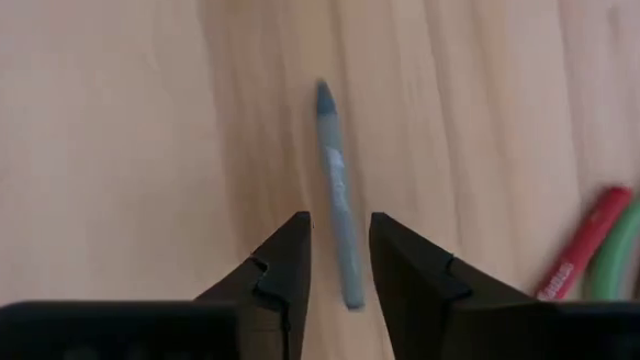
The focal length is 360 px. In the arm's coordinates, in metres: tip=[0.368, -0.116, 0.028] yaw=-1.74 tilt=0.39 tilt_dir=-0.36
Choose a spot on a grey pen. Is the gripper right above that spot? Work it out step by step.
Grey pen: pixel (336, 194)
Spot straight below the gripper: (331, 215)
Offset right in the image ~ 0.002 m
Offset up in the image ~ 0.007 m
Image right, in the arm's axes = (cos(yaw), sin(yaw)) = (cos(-1.74), sin(-1.74)) = (-0.168, -0.986)
Image up, in the arm's axes = (-sin(yaw), cos(yaw)) = (0.986, -0.168)
Move = offset right * image right + offset up * image up = 0.002 * (-0.168, -0.986) + 0.007 * (0.986, -0.168) = (0.007, -0.003) m
Goal = tip + move = (0.368, -0.116) + (0.007, -0.003) = (0.375, -0.119) m
Length of the move = sqrt(0.007**2 + (-0.003)**2) = 0.008 m
Lined up (within 0.02 m)? 0.008 < 0.02, so yes
